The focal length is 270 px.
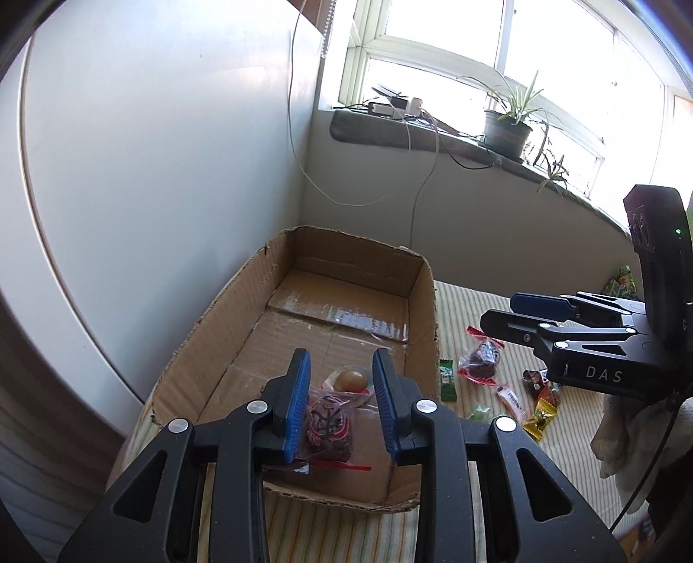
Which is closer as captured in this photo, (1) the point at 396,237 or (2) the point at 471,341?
(2) the point at 471,341

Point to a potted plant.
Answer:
(506,129)

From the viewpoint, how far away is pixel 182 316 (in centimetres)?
24.6

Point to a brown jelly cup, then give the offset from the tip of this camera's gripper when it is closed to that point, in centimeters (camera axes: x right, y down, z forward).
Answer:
(349, 378), offset (0.7, 3.8, 7.7)

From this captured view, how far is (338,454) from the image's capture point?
0.469 feet

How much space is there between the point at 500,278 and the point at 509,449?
31.28 inches

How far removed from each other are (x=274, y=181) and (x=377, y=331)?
0.328 m

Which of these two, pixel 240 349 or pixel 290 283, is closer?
pixel 240 349

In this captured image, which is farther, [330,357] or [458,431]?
[330,357]

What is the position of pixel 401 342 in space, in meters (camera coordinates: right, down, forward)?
(0.062, 0.055, 0.264)

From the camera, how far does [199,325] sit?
6.66 inches

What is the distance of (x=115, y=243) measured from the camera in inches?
5.30

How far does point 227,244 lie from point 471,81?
1.383 metres

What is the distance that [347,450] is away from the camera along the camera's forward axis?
0.477 feet

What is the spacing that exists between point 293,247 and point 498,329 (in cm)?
24.2

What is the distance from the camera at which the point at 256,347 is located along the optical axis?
234mm

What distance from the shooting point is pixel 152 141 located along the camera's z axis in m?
0.139

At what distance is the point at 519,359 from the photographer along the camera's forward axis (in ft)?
0.885

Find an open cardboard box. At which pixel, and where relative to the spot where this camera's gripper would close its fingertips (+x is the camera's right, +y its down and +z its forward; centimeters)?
(427, 303), offset (8.2, -2.0, 11.4)

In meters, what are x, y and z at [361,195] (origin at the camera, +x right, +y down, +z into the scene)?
(0.050, -0.233, 0.640)
